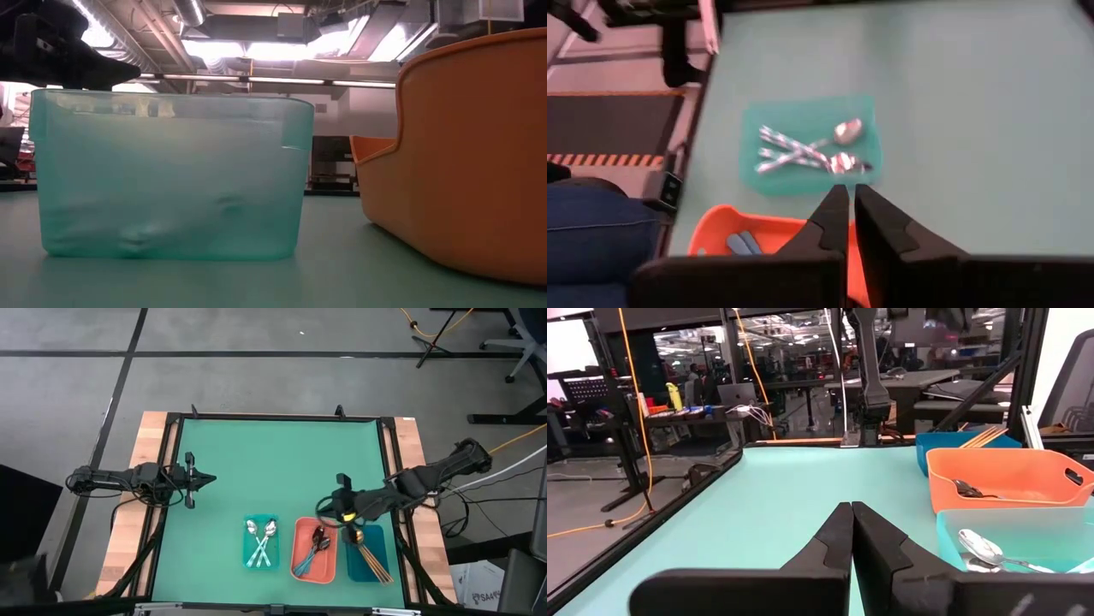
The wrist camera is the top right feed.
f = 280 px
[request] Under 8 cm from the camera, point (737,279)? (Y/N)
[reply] Y
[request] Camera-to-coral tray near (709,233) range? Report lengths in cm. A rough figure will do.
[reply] ~31 cm
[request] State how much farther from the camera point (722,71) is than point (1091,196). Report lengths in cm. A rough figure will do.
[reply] ~17 cm
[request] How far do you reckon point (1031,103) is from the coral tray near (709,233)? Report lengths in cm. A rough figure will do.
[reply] ~50 cm
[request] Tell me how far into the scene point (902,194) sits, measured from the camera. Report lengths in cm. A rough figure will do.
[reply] ~38 cm
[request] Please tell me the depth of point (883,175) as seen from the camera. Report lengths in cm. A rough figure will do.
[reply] ~40 cm
